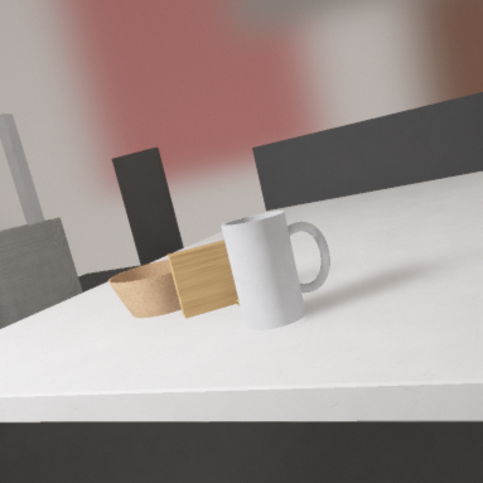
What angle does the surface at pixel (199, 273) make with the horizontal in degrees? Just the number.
90
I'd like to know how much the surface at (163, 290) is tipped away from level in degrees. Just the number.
71
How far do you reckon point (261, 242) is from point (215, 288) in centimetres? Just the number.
15.6
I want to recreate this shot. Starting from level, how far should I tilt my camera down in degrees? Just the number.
8
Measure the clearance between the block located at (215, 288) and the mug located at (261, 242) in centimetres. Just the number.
7.4
